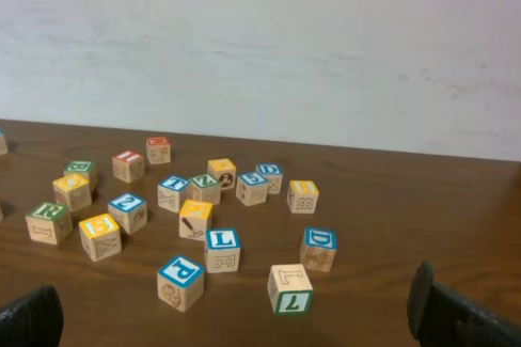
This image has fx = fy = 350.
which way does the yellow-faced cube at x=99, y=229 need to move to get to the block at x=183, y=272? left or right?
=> Right
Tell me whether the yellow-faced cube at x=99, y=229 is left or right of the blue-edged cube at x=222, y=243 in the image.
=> Left
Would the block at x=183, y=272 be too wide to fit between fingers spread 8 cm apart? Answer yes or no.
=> No
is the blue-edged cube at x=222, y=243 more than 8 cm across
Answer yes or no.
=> No
